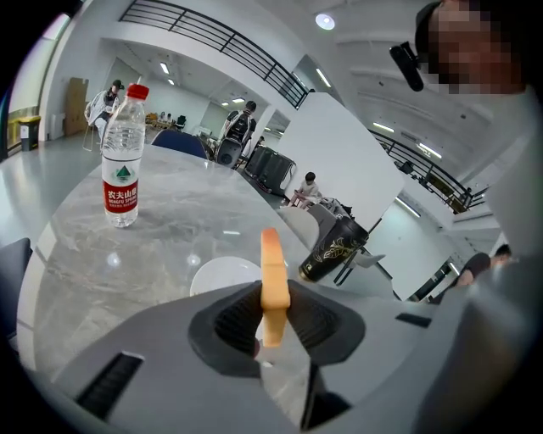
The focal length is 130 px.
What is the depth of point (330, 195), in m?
2.71
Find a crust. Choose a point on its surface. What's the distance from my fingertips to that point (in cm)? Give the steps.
Where the fingertips would meet: at (281, 276), depth: about 11.0 cm
Crust: at (273, 275), depth: about 10.5 cm
Forward = object depth - fingertip depth = 10.5 - 11.0 = -0.5 cm
Right of the fingertips: about -0.7 cm
Down from the fingertips: about -0.2 cm
Straight-line distance = sqrt(forward^2 + right^2 + down^2) = sqrt((-0.5)^2 + (-0.7)^2 + (-0.2)^2) = 0.9 cm
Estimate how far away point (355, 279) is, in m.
2.13
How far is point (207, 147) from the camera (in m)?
2.05
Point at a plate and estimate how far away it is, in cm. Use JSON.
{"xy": [216, 275], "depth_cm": 19.3}
